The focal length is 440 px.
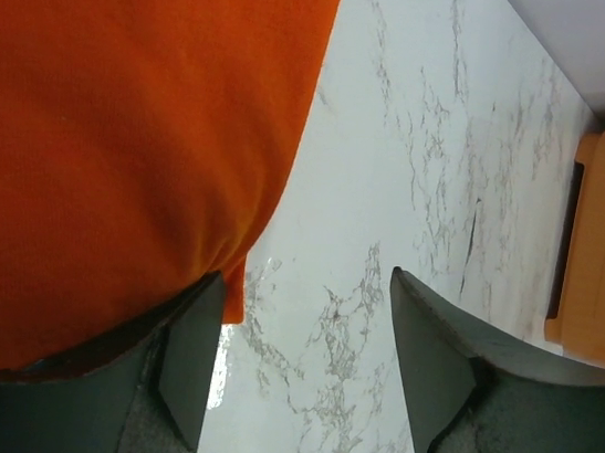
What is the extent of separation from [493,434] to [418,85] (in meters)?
0.263

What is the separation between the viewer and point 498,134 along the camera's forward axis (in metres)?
0.402

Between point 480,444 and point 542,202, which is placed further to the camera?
point 542,202

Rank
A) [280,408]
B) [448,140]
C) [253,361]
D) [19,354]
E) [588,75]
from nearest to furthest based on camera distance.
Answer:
[19,354] < [253,361] < [280,408] < [448,140] < [588,75]

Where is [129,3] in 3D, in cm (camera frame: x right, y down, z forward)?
(-4.3, -5.5, 10.8)

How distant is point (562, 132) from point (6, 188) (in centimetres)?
61.7

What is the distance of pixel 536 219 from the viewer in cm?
53.3

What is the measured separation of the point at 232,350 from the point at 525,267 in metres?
0.445

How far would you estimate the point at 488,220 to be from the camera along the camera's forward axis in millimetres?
419

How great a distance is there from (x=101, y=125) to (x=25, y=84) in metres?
0.018

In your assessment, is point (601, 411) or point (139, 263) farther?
point (139, 263)

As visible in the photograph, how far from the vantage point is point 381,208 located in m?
0.283

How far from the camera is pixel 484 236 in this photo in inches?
16.45

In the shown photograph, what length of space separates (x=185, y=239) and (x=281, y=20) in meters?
0.077

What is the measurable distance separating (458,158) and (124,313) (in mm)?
301

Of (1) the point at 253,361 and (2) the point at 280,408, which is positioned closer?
(1) the point at 253,361

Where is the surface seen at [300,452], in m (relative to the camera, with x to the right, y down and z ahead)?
(-0.001, 0.139, 0.264)

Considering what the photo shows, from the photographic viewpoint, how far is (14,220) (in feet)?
0.326

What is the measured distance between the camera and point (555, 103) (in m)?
0.512

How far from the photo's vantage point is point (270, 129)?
0.495 ft

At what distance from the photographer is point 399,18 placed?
26.5 centimetres

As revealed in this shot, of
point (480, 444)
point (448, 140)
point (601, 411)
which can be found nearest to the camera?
point (601, 411)

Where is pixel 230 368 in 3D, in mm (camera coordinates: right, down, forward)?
(-35, 70, 213)
